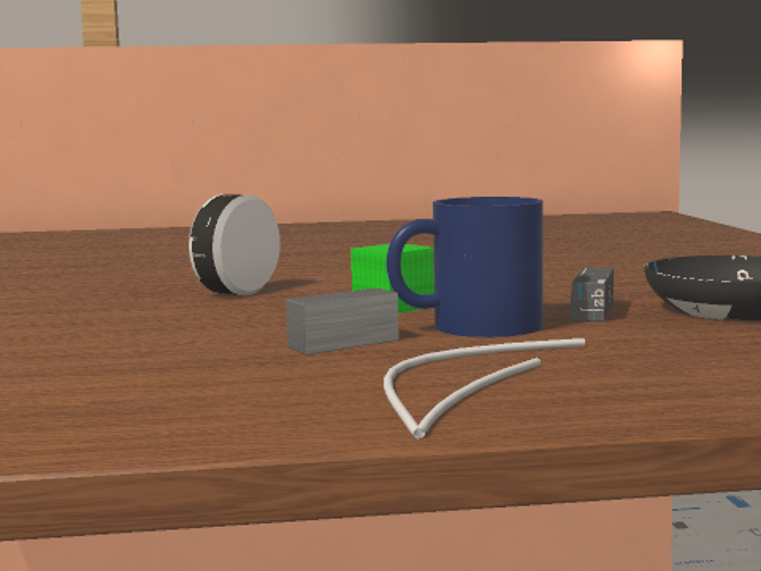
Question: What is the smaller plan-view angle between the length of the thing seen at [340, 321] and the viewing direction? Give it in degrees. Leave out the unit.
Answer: 58

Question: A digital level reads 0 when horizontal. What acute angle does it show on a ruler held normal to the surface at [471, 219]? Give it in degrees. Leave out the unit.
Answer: 0

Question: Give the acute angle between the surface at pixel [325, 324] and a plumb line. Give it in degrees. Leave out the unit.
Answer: 0

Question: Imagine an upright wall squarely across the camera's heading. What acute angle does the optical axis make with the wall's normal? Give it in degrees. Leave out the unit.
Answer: 9

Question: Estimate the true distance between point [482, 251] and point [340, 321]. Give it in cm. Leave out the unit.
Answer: 10.8

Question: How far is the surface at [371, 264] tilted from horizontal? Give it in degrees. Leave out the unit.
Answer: 90

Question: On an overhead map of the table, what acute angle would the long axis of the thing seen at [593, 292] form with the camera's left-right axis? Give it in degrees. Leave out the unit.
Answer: 73

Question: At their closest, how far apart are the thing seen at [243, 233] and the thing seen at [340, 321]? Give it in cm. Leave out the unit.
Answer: 18.7

